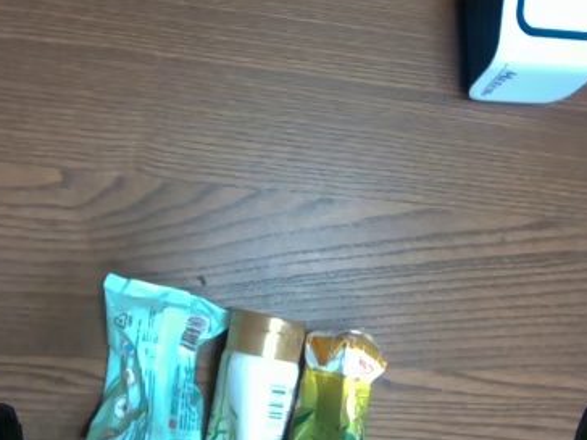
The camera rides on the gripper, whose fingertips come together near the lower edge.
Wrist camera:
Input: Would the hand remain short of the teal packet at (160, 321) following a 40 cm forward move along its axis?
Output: no
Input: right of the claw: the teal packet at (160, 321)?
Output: no
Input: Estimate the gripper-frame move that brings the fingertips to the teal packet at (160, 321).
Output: left: 7.8 cm, down: 10.6 cm and forward: 19.4 cm
